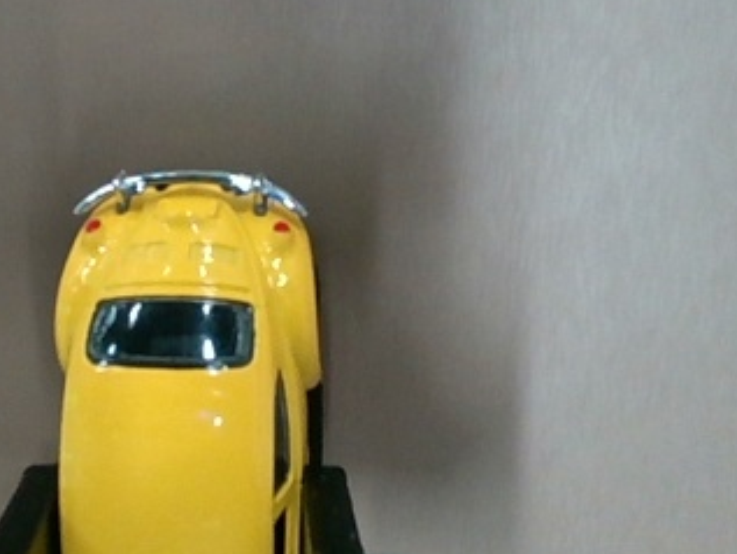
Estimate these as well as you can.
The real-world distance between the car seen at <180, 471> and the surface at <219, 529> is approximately 1.0 centimeters.
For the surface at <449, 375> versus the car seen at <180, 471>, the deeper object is the surface at <449, 375>.
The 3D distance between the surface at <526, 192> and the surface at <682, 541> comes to 7.0 centimeters.
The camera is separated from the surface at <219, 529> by 13.6 centimeters.
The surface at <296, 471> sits 14.5 centimeters from the camera.
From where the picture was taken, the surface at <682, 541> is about 17.7 centimeters away.
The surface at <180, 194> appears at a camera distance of 14.4 centimeters.
